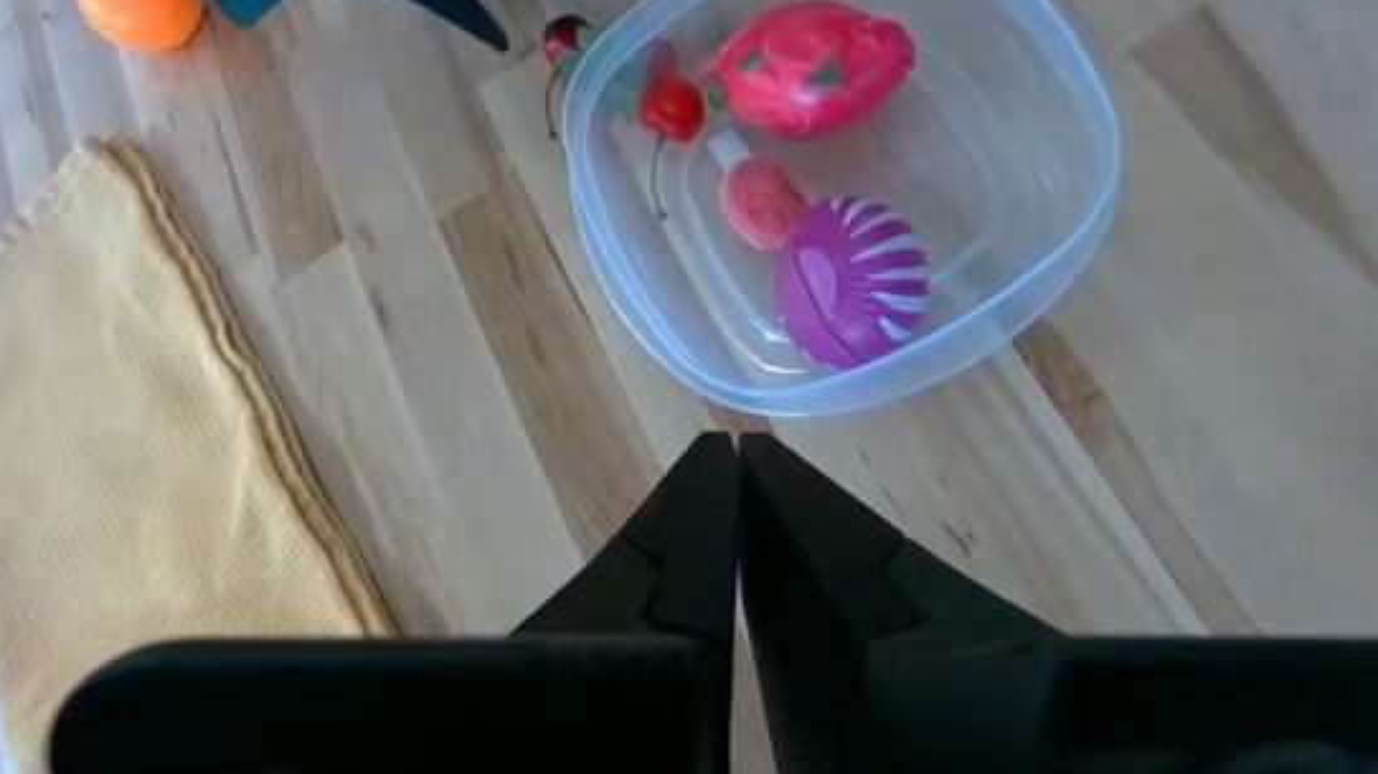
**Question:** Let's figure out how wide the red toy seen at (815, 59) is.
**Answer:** 61 mm.

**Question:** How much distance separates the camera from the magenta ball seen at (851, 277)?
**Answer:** 260 mm.

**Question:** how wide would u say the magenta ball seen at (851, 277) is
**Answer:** 48 mm.

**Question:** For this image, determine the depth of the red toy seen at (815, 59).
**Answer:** 274 mm.

